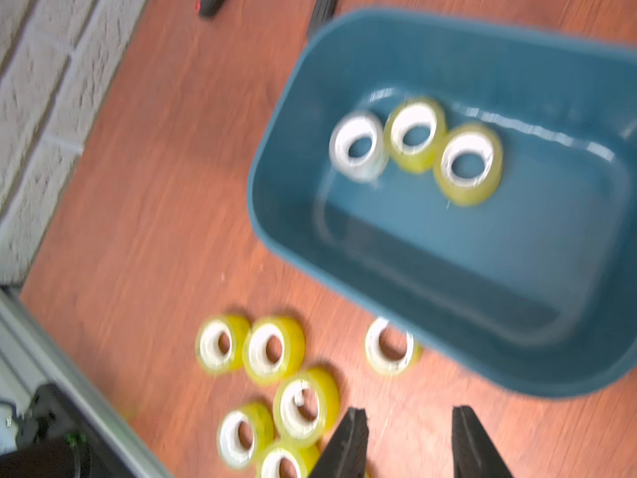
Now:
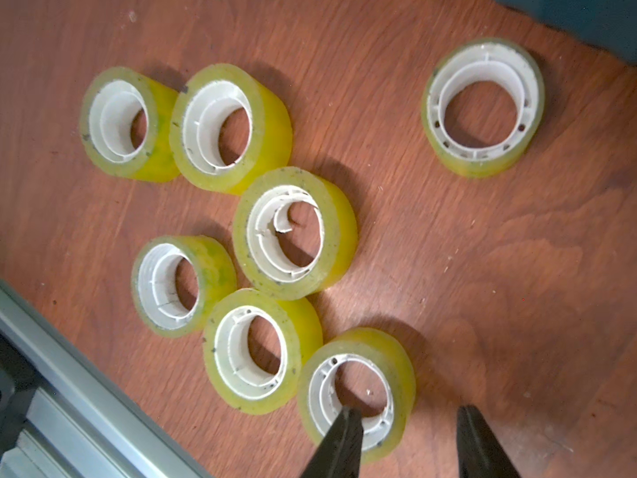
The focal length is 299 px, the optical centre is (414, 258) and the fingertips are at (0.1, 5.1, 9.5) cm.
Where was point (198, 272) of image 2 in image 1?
[254, 430]
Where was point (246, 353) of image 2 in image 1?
out of view
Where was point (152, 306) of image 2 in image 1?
[227, 451]
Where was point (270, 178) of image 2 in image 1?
[292, 377]
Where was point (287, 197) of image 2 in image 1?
[301, 387]
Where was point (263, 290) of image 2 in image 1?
[288, 442]
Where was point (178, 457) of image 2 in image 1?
out of view
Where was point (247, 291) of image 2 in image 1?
[280, 443]
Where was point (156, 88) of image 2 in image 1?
[235, 324]
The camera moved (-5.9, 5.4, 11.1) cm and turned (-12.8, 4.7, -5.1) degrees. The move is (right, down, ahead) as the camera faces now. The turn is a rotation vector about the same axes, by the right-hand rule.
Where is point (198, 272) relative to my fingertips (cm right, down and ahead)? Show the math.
Same point in image 1: (254, 430)
Lens distortion: small, but non-square pixels can throw off triangulation
Estimated depth ≈ 12.7 cm
Right of the camera = (x − centre x) × depth ÷ focal length = (198 − 414) × 12.7 ÷ 299 = -9.2 cm
Down from the camera = (y − centre y) × depth ÷ focal length = (272 − 258) × 12.7 ÷ 299 = 0.6 cm
Offset = (right, down, depth) − fingertips = (-9.2, 0.6, 12.7) − (0.1, 5.1, 9.5) = (-9.3, -4.5, 3.2) cm
Between the fingers? no
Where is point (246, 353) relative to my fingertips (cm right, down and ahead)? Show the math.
Same point in image 1: out of view, so can't triangulate
Estimated depth ≈ 13.6 cm
Right of the camera ≈ -7.7 cm
Down from the camera ≈ 4.1 cm
Offset = (right, down, depth) − fingertips = (-7.7, 4.1, 13.6) − (0.1, 5.1, 9.5) = (-7.8, -1.0, 4.1) cm
Between the fingers? no
